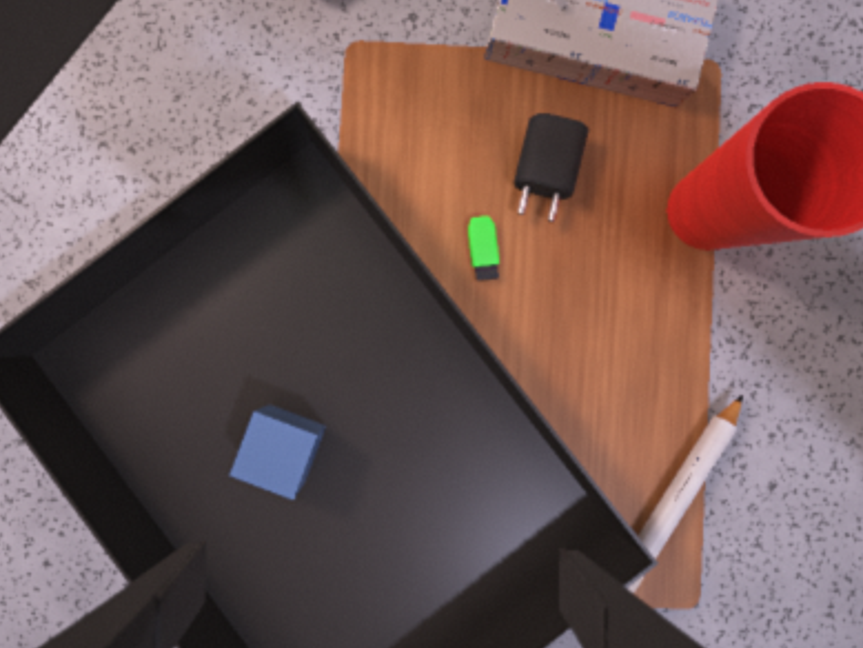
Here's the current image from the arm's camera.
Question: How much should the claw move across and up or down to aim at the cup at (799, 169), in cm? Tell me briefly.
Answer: Roughly 22.5 centimeters to the right and 13.2 centimeters up.

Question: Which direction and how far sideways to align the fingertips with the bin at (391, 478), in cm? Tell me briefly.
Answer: 0.3 centimeters to the right or so.

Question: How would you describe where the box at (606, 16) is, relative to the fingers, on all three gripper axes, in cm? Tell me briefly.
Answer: The box at (606, 16) is 13.1 centimeters to the right, 23.0 centimeters up and 22.7 centimeters forward.

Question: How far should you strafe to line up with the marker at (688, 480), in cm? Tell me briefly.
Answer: Just about 18.0 centimeters to the right.

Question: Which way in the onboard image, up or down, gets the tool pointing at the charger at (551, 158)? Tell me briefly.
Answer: Go up.

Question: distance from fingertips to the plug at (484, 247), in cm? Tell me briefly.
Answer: Distance is 26.6 centimeters.

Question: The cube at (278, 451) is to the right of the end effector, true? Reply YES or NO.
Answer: NO.

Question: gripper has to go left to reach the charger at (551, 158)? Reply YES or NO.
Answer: NO.

